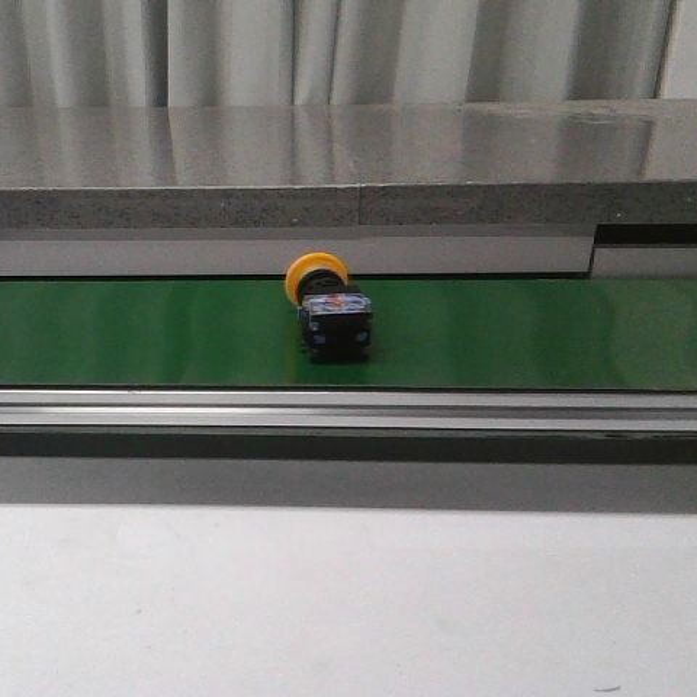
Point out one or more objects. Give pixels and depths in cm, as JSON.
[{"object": "grey cabinet front panel", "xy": [423, 256], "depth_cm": 68.0}]
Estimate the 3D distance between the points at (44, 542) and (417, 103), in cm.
109.4
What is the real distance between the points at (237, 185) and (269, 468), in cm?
32.4
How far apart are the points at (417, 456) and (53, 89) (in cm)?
112.0
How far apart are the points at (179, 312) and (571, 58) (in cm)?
105.0
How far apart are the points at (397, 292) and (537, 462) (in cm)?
13.4
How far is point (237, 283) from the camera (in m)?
0.483
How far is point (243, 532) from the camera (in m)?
0.360
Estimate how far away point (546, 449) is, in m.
0.420
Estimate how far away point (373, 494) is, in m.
0.384
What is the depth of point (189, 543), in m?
0.353
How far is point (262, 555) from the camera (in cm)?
34.4
